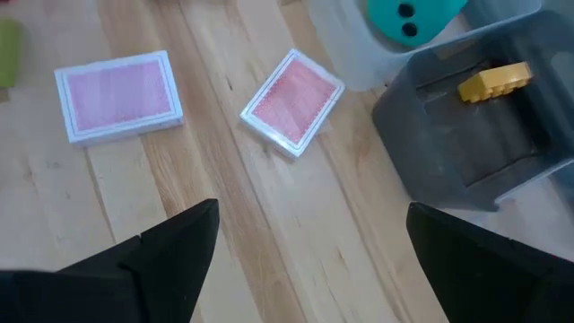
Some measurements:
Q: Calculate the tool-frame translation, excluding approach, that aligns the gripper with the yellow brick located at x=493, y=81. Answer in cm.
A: right 20.5 cm, up 2.9 cm
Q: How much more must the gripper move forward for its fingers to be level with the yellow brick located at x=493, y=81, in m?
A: ~0.216 m
